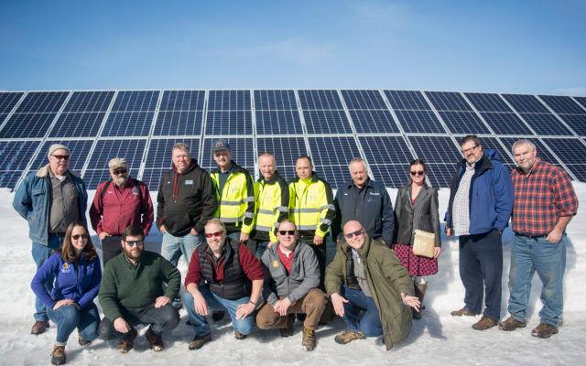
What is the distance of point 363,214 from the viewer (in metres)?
5.36

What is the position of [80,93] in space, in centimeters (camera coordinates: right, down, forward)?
(-773, -324, 1574)

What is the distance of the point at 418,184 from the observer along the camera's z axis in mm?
5410

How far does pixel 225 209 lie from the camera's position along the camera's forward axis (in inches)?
219

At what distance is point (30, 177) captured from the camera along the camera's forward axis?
5145 mm

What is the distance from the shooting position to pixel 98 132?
43.0ft

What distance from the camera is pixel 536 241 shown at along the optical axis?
5062mm

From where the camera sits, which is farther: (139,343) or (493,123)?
(493,123)

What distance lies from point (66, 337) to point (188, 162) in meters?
2.35

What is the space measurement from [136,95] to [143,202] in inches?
451

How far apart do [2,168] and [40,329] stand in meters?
8.14

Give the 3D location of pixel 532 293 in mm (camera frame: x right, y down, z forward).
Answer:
(3311, 1526, 5992)

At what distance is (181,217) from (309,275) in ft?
5.71

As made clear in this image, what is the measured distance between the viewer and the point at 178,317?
4.87m

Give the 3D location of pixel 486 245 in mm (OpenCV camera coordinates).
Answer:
(2351, 762, 5262)

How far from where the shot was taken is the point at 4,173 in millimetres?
11320

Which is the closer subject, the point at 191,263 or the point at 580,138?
the point at 191,263

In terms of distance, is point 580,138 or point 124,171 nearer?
point 124,171

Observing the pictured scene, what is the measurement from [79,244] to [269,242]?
2214 mm

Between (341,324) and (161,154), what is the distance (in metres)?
8.22

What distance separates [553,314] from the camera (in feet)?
16.9
